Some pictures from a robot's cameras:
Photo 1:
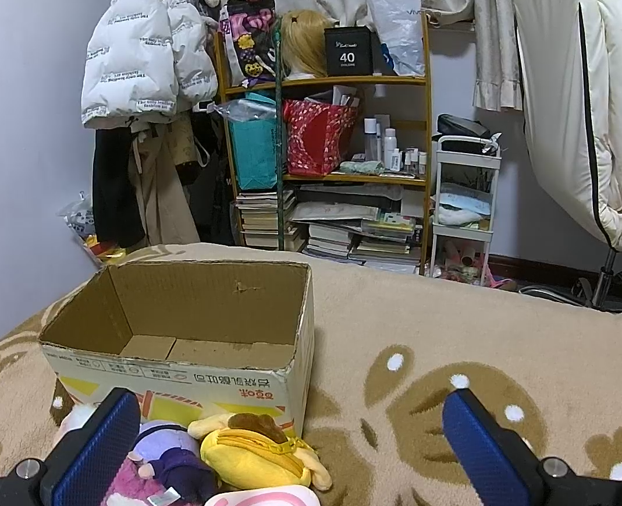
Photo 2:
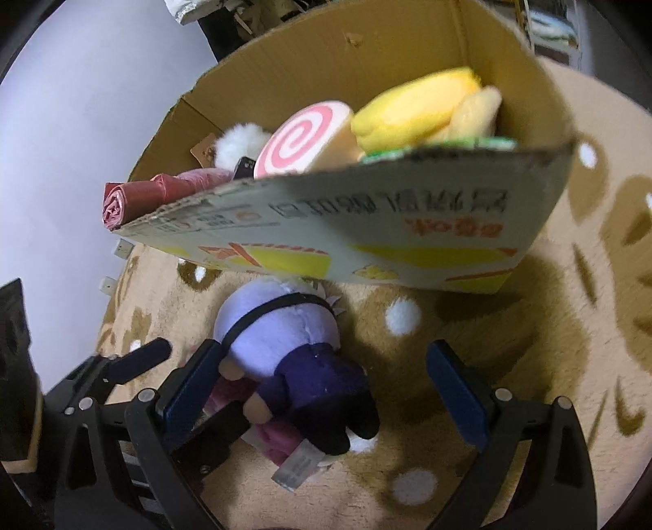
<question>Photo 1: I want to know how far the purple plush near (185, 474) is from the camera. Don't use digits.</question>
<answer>Eight inches.</answer>
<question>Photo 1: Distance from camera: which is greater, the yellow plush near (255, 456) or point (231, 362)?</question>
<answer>Point (231, 362).</answer>
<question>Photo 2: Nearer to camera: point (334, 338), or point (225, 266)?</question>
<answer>Point (334, 338).</answer>
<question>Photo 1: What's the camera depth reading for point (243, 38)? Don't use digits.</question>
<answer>Forty inches.</answer>
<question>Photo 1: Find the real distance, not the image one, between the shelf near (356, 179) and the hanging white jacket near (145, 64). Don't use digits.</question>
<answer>Twenty-nine inches.</answer>
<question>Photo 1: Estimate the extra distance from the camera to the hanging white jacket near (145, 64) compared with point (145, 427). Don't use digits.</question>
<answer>Twenty-four inches.</answer>
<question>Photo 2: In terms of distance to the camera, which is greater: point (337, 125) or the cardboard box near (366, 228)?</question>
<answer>Point (337, 125).</answer>
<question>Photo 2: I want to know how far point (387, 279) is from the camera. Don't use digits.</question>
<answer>Five inches.</answer>
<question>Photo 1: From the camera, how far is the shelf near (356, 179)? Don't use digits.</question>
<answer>Forty-five inches.</answer>
